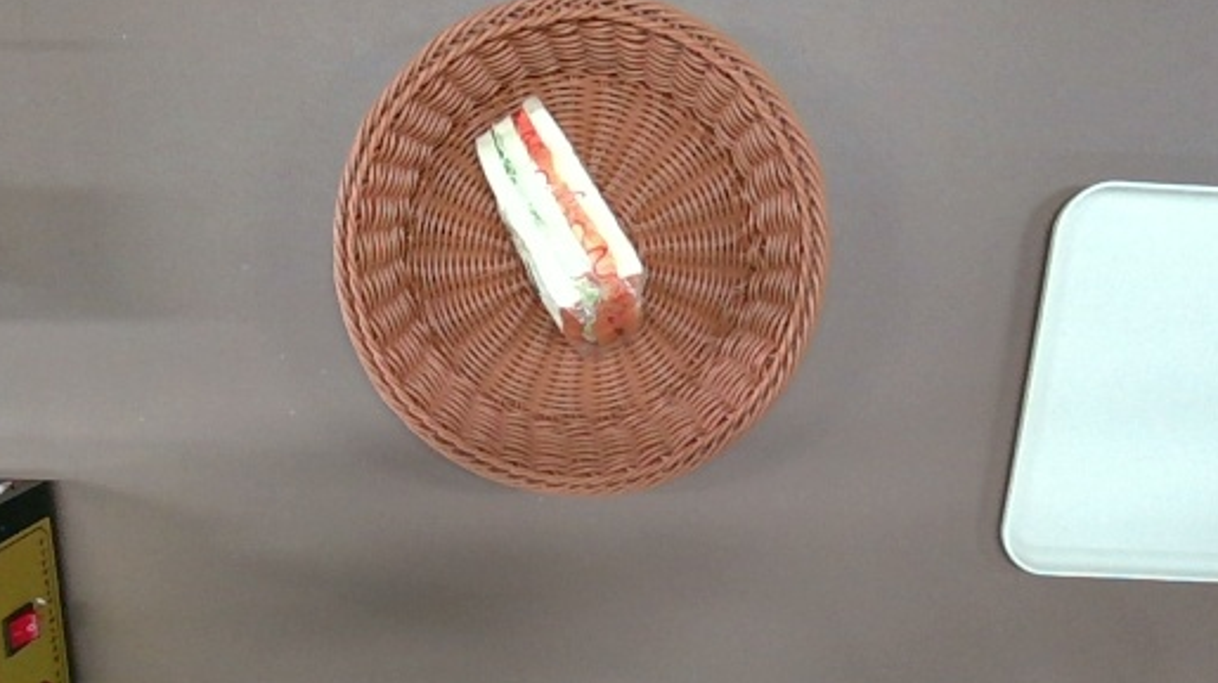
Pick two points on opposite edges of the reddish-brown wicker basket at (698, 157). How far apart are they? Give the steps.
Physical size ≈ 28.9 cm
Opposite edges: (337, 242), (826, 242)
Size in pixels = 826 − 337 = 489 px
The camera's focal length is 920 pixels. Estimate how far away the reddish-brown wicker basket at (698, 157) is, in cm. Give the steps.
Depth = focal length × physical size / size in pixels = 920 × 28.9 / 489 = 54.4 cm
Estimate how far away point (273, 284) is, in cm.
60.2
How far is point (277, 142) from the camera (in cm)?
58.0
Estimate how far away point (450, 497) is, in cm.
63.7
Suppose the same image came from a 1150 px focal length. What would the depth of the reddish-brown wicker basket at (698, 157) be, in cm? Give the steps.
Depth = focal length × physical size / size in pixels = 1150 × 28.9 / 489 = 68.0 cm
